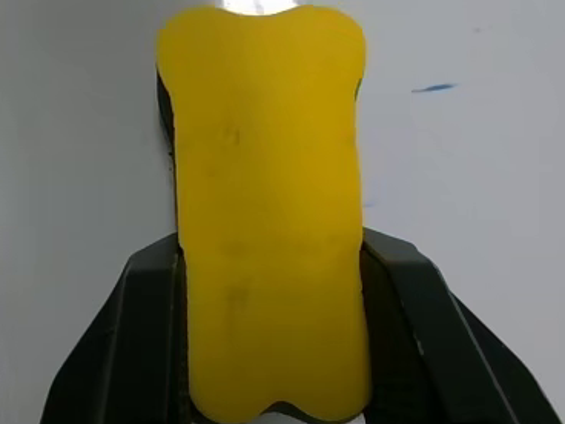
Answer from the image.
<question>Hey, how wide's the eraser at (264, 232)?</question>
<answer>About 0.027 m.</answer>
